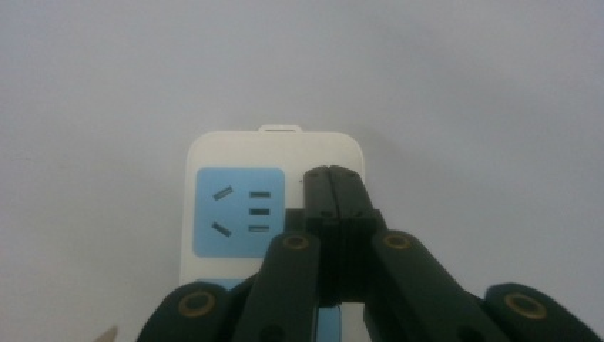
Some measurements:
How far is the surface at (432, 120) from me, looking through this camera?
[1] 33cm [2] 71cm [3] 16cm [4] 151cm
3
What's the z-distance of the surface at (386, 86) from the camera?
[1] 16cm [2] 9cm
1
distance camera the surface at (294, 27)
[1] 16cm [2] 27cm
1
Please report how much more distance separates the camera from the surface at (106, 34) than from the surface at (533, 315).
[1] 11cm [2] 19cm [3] 33cm [4] 6cm
1
If you stretched a string from the surface at (546, 195) straight to the surface at (386, 86), how long would it be?
[1] 10cm [2] 20cm
1
I'd like the distance from the camera to the surface at (546, 195).
[1] 7cm [2] 32cm [3] 15cm
3
